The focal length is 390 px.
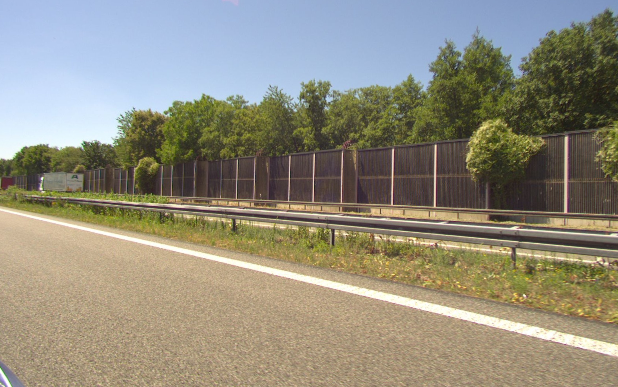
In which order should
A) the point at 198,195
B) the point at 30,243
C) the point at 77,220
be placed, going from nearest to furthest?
the point at 30,243
the point at 77,220
the point at 198,195

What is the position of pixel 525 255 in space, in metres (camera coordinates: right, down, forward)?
(4.93, 1.36, 8.94)

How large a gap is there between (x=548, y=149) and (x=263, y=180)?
27713 millimetres

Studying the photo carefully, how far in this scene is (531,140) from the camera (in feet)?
79.9

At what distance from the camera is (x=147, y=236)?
11448 millimetres

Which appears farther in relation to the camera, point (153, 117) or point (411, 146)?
point (153, 117)

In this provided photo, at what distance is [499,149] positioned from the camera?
80.2 feet

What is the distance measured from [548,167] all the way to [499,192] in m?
3.21

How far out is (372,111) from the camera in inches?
1454

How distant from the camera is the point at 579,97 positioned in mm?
24430

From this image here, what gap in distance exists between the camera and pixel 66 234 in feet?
39.9

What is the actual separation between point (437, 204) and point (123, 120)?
195ft

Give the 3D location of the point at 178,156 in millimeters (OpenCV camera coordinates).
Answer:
(-17265, -4752, 51633)

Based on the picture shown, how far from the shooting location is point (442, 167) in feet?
92.2

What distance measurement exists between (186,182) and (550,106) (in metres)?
42.6

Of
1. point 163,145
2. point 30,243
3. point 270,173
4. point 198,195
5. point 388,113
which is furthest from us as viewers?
point 163,145

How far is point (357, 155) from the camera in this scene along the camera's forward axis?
34.8 meters

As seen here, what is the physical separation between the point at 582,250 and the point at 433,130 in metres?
27.2

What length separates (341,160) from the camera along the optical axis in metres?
33.9

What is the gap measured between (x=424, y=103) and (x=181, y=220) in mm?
22025

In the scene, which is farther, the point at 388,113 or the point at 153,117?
the point at 153,117

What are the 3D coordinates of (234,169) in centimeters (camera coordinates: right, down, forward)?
(-876, -270, 4580)
